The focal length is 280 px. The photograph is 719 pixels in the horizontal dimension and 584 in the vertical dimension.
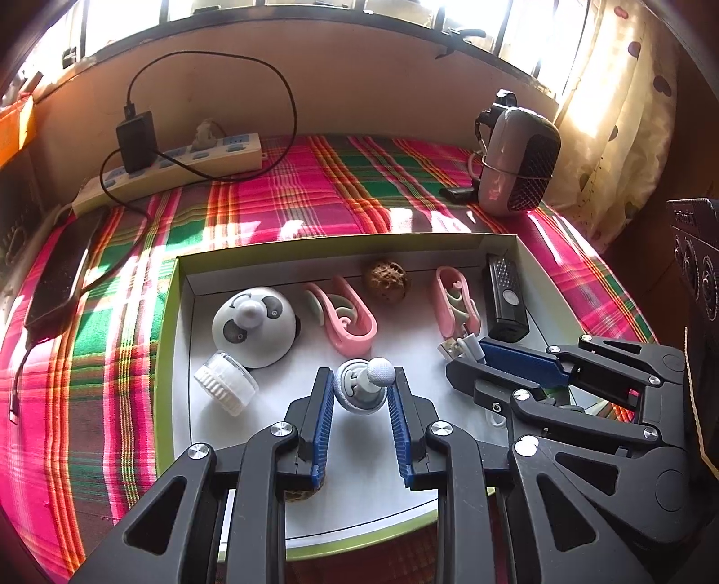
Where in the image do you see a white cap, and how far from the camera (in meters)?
(225, 389), 0.100 meters

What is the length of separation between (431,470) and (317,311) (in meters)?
0.101

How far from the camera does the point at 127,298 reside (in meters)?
0.145

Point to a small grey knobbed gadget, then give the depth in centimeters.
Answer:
[362, 391], 10.8 centimeters

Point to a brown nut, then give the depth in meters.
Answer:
[387, 279], 0.155 meters

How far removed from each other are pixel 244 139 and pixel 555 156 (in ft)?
1.225

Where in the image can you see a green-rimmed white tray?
(171, 342)

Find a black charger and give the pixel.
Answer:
(137, 142)

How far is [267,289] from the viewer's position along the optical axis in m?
0.140

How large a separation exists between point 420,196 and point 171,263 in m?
0.250

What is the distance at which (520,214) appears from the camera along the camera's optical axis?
0.307m

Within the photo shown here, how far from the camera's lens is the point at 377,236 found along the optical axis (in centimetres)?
16.1

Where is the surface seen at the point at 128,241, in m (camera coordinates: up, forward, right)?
(0.058, 0.181, -0.208)

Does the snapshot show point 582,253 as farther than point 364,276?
Yes

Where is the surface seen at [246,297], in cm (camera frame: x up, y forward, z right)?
(0.4, 13.2, -5.7)

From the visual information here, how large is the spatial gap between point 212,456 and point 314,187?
0.250 metres

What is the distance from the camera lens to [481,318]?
17.8 centimetres

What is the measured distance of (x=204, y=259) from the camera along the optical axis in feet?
0.441

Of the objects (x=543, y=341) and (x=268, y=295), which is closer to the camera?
(x=268, y=295)

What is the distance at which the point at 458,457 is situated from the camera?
6.4 cm

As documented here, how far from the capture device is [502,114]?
20.1cm

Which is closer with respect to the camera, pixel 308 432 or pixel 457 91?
pixel 308 432

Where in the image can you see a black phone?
(61,270)
